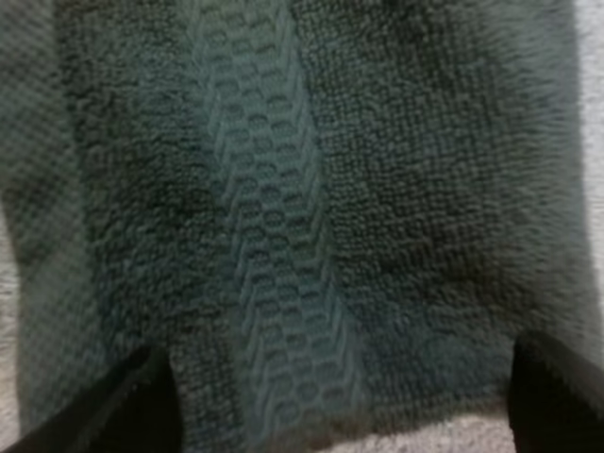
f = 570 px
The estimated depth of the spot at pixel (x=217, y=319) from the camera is 14cm.
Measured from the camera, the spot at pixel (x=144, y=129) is 13cm away.
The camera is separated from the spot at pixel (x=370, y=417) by 14cm.
